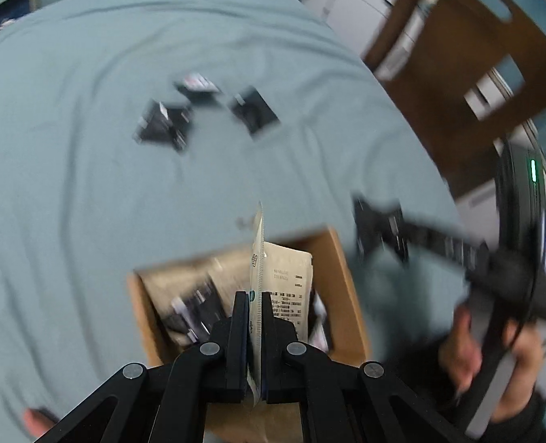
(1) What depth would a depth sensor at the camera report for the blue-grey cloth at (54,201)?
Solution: Around 0.198 meters.
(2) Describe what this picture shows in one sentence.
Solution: A black gripper reaches into an open cardboard box of packets on a table covered with a blue-grey cloth, with a few small dark items lying nearby and a person's hand holding another black device at the right.
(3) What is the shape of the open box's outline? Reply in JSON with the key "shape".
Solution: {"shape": "rectangular"}
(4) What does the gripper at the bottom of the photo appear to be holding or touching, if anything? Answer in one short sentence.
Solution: It appears to be gripping a thin, pale packet seen edge-on.
